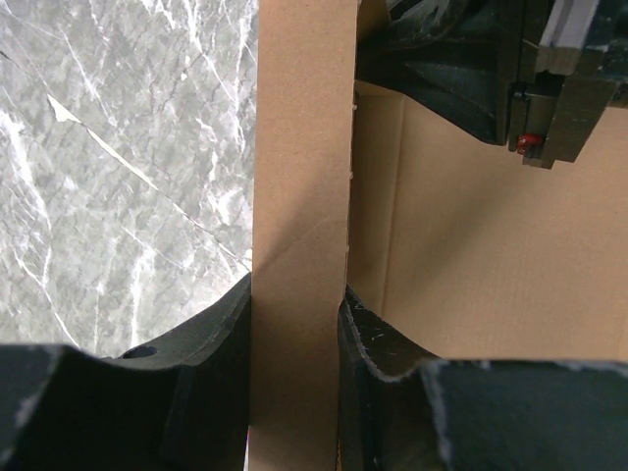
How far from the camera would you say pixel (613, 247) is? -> 218 millimetres
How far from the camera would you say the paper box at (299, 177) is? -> 110 millimetres
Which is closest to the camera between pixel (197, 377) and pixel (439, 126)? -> Pixel (197, 377)
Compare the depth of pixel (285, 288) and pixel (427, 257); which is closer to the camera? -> Pixel (285, 288)
